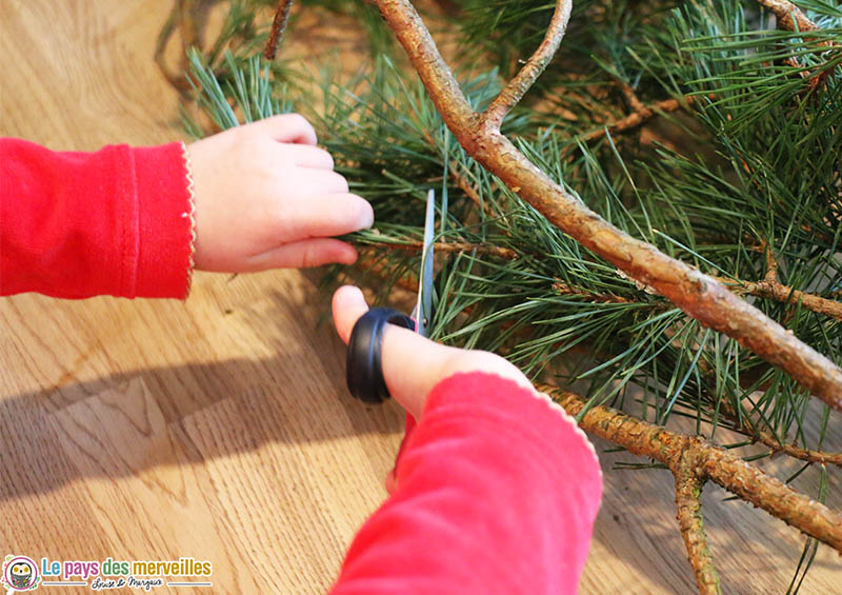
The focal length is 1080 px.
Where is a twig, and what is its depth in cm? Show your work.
Position in the image: (450, 248)
Opposite edges: (364, 243), (518, 254)
Size in the image = sqrt((518 - 364)^2 + (254 - 243)^2) = 154 px
Real size: about 7.7 cm
Depth = focal length * real size / size in the image = 1080 * 7.7 / 154 = 54.0 cm
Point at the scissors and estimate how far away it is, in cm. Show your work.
Position in the image: (382, 316)
Opposite edges: (355, 396), (435, 194)
Size in the image = sqrt((435 - 355)^2 + (396 - 194)^2) = 217 px
Real size: about 9.6 cm
Depth = focal length * real size / size in the image = 1080 * 9.6 / 217 = 47.8 cm
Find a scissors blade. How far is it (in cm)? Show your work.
Position in the image: (426, 271)
Opposite edges: (421, 335), (432, 190)
Size in the image = sqrt((432 - 421)^2 + (335 - 190)^2) = 145 px
Real size: about 7.0 cm
Depth = focal length * real size / size in the image = 1080 * 7.0 / 145 = 52.1 cm
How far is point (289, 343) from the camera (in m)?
0.615
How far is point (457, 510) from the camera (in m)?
0.418
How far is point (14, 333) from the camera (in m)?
0.602
